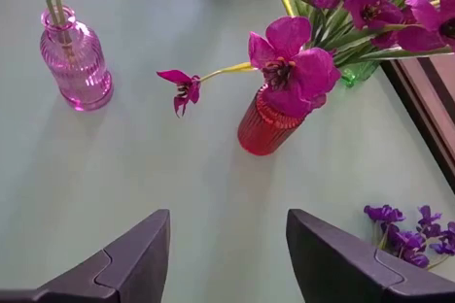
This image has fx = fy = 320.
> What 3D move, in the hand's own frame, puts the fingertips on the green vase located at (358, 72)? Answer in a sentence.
Relative to the gripper's fingertips, the green vase located at (358, 72) is positioned 0.204 metres right, 0.033 metres up and 0.372 metres forward.
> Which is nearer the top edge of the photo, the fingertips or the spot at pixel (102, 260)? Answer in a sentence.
The fingertips are nearer the top of the photo than the spot at pixel (102, 260).
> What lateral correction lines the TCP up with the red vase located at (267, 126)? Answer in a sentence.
Centering the tool tip on the red vase located at (267, 126) calls for a sideways translation of 0.055 metres right.
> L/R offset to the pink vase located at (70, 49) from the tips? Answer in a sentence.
For the fingers to line up with the pink vase located at (70, 49), the hand should shift 0.147 metres left.
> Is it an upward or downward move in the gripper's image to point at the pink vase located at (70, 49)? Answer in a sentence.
In the wrist camera frame, the gripper points at the pink vase located at (70, 49) by going up.
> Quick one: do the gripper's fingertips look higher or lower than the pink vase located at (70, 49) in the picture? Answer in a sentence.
In the picture, the gripper's fingertips appear lower than the pink vase located at (70, 49).
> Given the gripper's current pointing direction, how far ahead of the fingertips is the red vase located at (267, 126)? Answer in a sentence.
Along the gripper's pointing direction, the red vase located at (267, 126) lies ahead of the fingertips by 0.242 metres.
